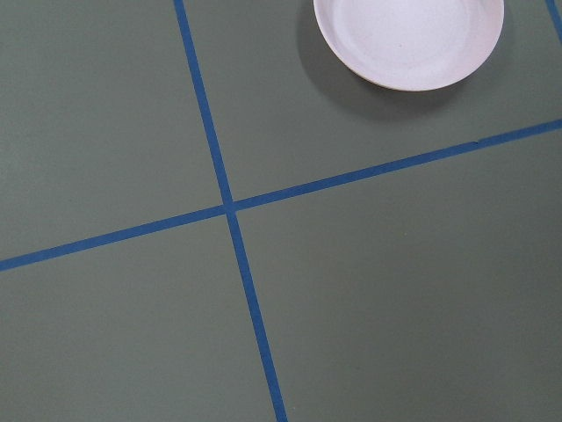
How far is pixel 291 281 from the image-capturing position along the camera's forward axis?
41.4 centimetres

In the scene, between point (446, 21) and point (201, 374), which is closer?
point (201, 374)

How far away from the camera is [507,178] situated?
433 millimetres

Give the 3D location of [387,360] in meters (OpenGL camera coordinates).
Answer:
(0.106, -0.146, -0.405)

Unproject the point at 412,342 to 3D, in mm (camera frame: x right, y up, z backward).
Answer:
(131, -130, -408)

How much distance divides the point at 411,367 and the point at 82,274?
0.34 m

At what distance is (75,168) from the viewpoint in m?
0.43

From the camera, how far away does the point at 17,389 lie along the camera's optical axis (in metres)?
0.40

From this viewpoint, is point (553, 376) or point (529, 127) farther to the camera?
point (529, 127)

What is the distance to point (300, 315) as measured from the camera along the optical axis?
1.344 feet

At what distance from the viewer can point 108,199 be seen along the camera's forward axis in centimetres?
42.2

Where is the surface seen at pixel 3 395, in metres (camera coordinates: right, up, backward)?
(-0.271, -0.178, -0.394)

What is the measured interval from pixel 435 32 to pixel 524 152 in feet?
0.53

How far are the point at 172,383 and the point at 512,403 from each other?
0.34 meters

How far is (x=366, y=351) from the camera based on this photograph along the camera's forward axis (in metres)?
0.41

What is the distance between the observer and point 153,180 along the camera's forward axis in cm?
42.6

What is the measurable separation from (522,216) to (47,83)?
0.53m

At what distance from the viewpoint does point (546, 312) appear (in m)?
0.41

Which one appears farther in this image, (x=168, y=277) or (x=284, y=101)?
(x=284, y=101)

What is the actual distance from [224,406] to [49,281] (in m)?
0.21

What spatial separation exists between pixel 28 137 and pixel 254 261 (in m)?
0.27
